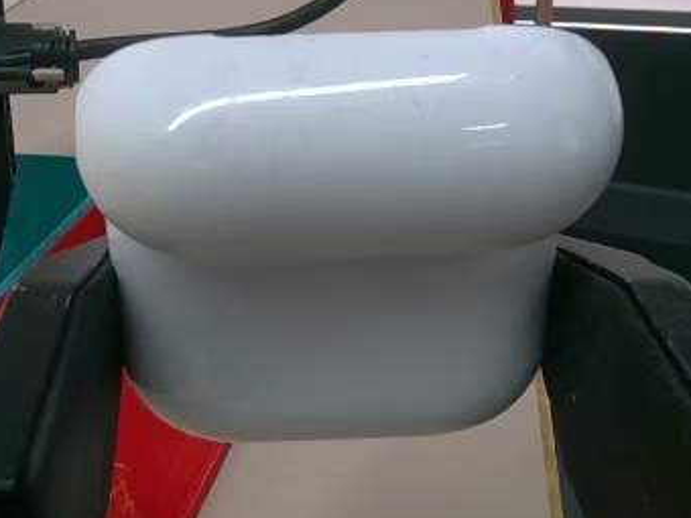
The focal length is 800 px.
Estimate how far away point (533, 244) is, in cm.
8.4
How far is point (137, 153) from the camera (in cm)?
7.3
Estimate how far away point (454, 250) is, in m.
0.08
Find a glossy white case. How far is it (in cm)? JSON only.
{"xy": [338, 208], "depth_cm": 7.4}
